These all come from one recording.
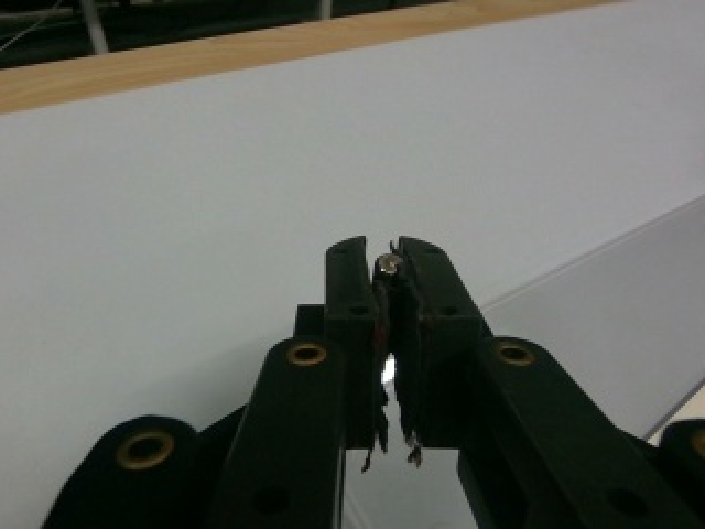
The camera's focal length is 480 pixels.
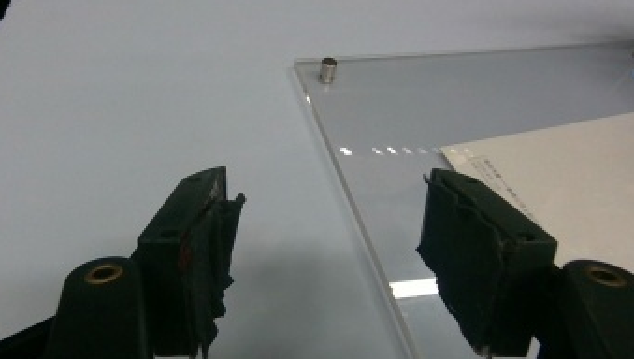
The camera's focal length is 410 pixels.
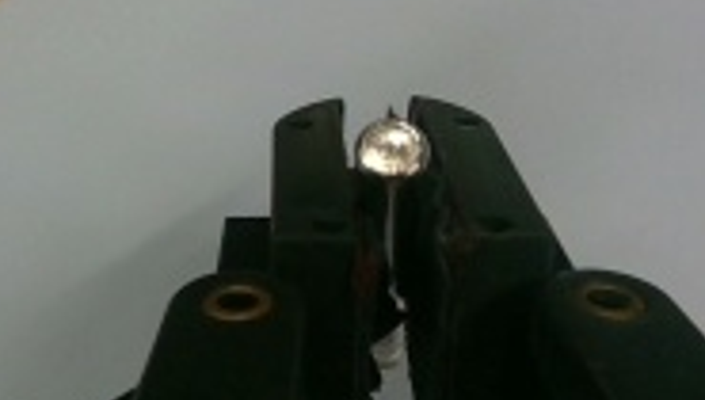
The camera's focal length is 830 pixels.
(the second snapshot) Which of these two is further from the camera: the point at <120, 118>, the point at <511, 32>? point at <511, 32>
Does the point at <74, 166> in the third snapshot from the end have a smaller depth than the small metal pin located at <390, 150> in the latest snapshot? No.
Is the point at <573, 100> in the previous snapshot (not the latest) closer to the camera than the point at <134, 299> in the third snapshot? No.
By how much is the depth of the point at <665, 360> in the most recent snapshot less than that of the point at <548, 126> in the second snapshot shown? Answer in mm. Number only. 156
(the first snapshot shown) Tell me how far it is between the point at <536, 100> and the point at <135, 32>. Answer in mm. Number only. 1829
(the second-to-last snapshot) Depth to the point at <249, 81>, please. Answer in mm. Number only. 213
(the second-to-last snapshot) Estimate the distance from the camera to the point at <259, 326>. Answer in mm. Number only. 129
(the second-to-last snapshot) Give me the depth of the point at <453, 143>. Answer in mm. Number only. 203
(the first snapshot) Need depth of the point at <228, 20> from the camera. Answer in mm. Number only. 1844
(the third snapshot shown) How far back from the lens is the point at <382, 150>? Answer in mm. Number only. 96
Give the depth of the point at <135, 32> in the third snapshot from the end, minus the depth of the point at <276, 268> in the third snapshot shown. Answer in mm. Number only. 1616
